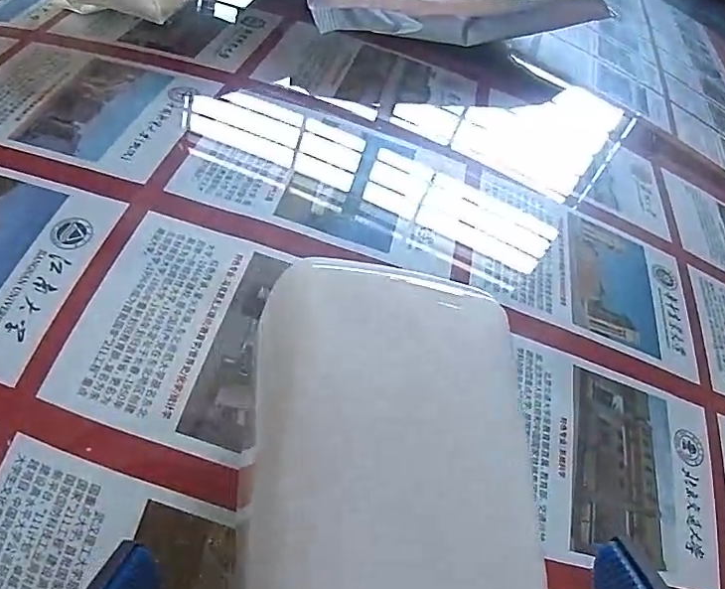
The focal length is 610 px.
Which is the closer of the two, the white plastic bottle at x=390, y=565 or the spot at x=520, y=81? the white plastic bottle at x=390, y=565
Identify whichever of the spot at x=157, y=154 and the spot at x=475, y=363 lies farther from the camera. the spot at x=157, y=154
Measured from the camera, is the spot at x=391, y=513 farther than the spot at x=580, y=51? no
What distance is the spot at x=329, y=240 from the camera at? 19.3 centimetres
